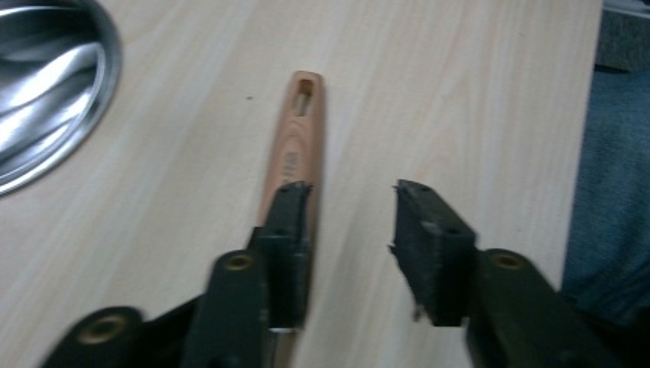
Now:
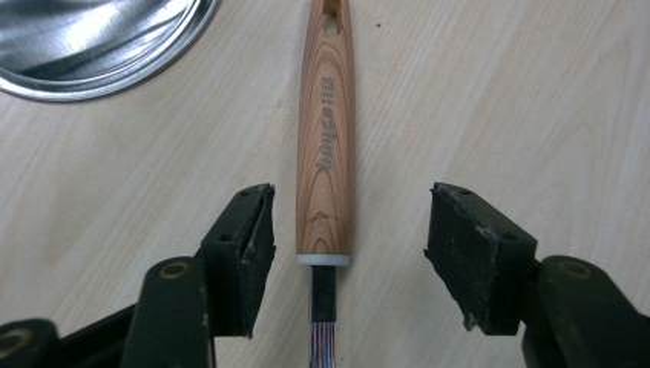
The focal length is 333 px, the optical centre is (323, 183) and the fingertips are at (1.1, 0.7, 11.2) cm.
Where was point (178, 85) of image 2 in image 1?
[73, 177]
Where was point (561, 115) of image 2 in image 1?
[417, 152]
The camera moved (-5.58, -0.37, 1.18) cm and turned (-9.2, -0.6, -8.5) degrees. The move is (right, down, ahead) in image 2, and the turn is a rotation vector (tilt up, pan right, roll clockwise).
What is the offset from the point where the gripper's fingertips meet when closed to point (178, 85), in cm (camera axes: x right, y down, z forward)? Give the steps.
Same point in image 1: (73, 177)
Lens distortion: small
Corrected for the turn = (73, 177) rotated by (9.2, 0.6, 8.5) degrees = (80, 86)
Disparity in x = 80 - 178 = -98 px
Pixels from centre = 80 - 323 = -243 px
Depth = (focal length * move right - pixels from centre * move ahead) / disparity = (333 * (-5.58) - (-243) * 1.18) / (-98) = (-1858.14 - (-286.74)) / (-98) = -1571.4 / (-98) = 16.0 cm
Right of the camera = (x - centre x) * depth / focal length = (178 - 323) * 16.0 / 333 = -7.0 cm
Down from the camera = (y - centre y) * depth / focal length = (85 - 183) * 16.0 / 333 = -4.7 cm
Offset = (right, down, depth) - fingertips = (-7.0, -4.7, 16.0) - (1.1, 0.7, 11.2) = (-8.1, -5.4, 4.8) cm
Between the fingers? no
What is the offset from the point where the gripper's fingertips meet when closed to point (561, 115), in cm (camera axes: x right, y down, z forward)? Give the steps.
Same point in image 1: (417, 152)
Lens distortion: small
Corrected for the turn = (417, 152) rotated by (9.2, 0.6, 8.5) degrees = (431, 112)
Disparity in x = 431 - 561 = -130 px
Pixels from centre = 431 - 323 = 108 px
Depth = (focal length * move right - pixels from centre * move ahead) / disparity = (333 * (-5.58) - 108 * 1.18) / (-130) = (-1858.14 - 127.44) / (-130) = -1985.58 / (-130) = 15.3 cm
Right of the camera: about 11.1 cm
Down from the camera: about -3.1 cm
Offset = (right, down, depth) - fingertips = (11.1, -3.1, 15.3) - (1.1, 0.7, 11.2) = (10.0, -3.8, 4.1) cm
Between the fingers? no
